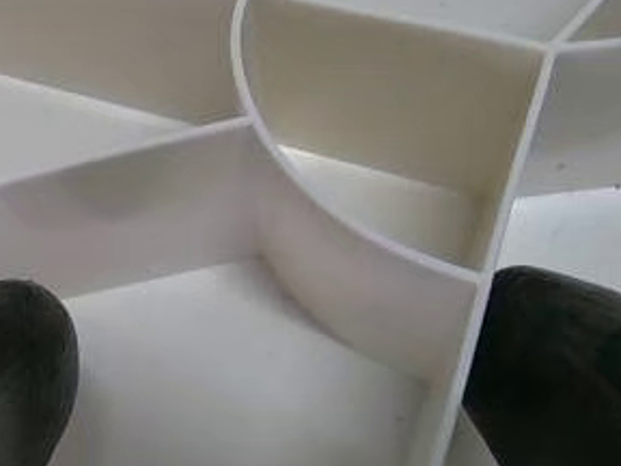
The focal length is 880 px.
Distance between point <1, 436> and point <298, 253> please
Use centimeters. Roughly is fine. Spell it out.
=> Five centimetres
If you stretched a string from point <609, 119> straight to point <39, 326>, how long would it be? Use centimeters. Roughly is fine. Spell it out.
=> Seven centimetres
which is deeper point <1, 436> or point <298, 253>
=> Point <298, 253>
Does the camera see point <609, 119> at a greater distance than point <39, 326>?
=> Yes
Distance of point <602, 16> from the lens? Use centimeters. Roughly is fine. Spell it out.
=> Thirteen centimetres
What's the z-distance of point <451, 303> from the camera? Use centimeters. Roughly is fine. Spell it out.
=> Ten centimetres
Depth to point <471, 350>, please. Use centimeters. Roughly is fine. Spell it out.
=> Nine centimetres
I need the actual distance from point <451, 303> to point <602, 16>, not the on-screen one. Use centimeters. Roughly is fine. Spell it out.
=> Five centimetres
